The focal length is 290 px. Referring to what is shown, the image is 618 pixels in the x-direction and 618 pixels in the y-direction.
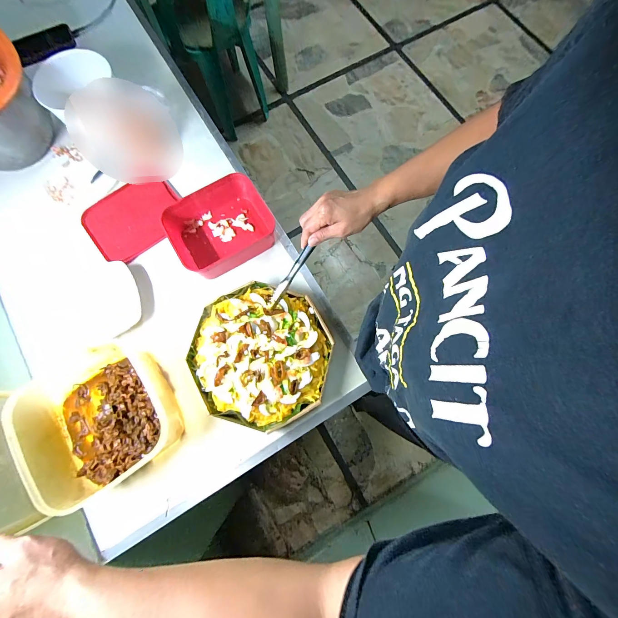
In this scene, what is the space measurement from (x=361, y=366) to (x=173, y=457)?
1.235 ft

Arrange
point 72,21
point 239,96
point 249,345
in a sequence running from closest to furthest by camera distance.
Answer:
1. point 249,345
2. point 72,21
3. point 239,96

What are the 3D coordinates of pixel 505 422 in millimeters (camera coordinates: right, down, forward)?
(109, 63, 161)

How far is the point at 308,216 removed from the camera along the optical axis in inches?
17.08

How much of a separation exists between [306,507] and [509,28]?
2544 mm

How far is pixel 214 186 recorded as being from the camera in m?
0.593

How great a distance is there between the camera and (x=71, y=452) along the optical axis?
517 mm

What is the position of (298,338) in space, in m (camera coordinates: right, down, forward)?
(-0.019, 0.054, 0.522)

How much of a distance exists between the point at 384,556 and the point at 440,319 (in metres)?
0.174

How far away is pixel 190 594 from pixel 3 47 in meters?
1.020

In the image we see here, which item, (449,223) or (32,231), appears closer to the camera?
(449,223)

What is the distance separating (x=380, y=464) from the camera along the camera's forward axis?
3.813ft

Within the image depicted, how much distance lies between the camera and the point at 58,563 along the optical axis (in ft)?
0.814

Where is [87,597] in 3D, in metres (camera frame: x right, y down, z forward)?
(-0.175, 0.229, 0.229)

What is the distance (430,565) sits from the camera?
17.7 centimetres

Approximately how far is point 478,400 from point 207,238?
0.586 m

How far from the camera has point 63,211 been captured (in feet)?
2.109

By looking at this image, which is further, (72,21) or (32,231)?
(72,21)

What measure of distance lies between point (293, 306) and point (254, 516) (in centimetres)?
103.0

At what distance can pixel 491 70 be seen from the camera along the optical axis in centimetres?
151.4

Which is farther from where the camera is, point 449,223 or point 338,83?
point 338,83

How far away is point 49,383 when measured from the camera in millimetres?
544

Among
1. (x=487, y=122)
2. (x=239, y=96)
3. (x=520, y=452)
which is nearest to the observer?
(x=520, y=452)
